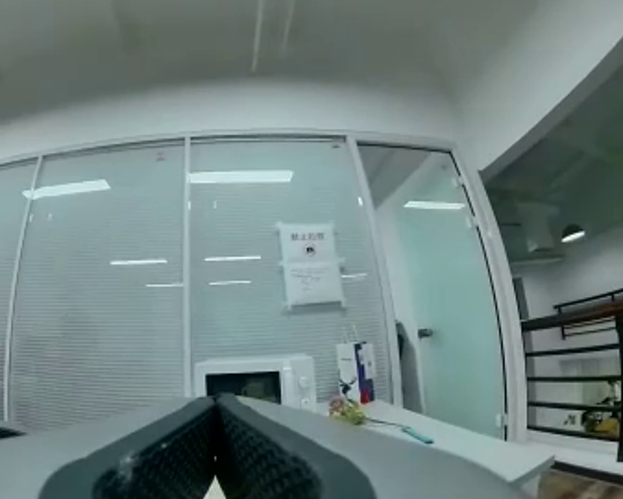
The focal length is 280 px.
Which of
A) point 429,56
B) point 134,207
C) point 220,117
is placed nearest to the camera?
point 134,207

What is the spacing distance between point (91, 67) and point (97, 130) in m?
0.768

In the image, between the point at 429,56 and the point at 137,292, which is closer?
the point at 137,292

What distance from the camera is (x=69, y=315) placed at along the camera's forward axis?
1081 millimetres

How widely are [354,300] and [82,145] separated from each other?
198.6 cm

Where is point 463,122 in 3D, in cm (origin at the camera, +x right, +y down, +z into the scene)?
(131.5, -103.3, 228.3)

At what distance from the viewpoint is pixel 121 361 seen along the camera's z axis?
110.5 cm

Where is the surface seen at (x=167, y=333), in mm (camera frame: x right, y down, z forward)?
(-694, 426, 1219)

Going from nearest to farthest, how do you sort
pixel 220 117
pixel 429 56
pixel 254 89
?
pixel 220 117 → pixel 254 89 → pixel 429 56

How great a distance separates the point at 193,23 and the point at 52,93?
1306mm

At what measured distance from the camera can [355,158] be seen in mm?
1873

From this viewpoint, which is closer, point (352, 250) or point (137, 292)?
point (137, 292)

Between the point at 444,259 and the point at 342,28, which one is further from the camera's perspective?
the point at 342,28

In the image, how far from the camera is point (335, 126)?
6.392 feet

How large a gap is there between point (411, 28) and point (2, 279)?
12.413 feet

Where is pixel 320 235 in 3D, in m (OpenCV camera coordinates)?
(0.054, -0.078, 1.624)

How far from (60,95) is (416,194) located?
2.834 m

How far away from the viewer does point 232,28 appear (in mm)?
1945

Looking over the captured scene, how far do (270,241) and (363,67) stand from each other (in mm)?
1814

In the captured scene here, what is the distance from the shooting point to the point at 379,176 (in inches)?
78.45

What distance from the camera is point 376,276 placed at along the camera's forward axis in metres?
1.644

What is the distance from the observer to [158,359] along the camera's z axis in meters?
1.166

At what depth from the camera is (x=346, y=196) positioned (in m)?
1.764
